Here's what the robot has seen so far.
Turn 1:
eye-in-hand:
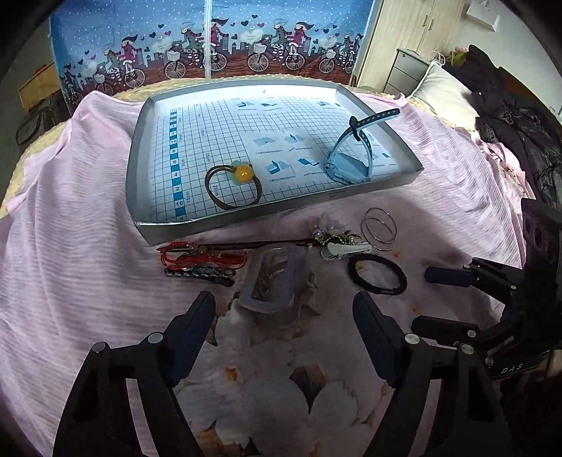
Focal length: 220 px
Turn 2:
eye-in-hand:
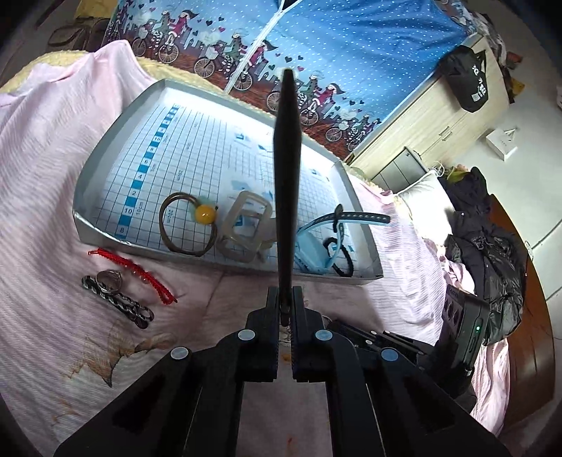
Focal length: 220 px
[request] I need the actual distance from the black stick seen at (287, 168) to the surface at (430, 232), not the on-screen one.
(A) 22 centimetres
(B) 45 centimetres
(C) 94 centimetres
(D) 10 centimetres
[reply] (C) 94 centimetres
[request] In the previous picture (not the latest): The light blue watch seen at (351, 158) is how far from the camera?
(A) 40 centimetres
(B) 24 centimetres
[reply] (B) 24 centimetres
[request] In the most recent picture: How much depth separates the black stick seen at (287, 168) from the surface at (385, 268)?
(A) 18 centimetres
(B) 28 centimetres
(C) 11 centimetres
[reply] (B) 28 centimetres
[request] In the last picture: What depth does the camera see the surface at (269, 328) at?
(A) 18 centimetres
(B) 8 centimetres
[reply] (B) 8 centimetres
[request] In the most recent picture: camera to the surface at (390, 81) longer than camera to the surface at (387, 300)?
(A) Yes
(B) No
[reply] (A) Yes
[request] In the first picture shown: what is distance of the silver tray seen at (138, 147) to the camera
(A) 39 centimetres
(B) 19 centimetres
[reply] (B) 19 centimetres
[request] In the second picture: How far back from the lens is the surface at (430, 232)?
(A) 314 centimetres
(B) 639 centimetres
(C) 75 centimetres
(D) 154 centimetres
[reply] (C) 75 centimetres
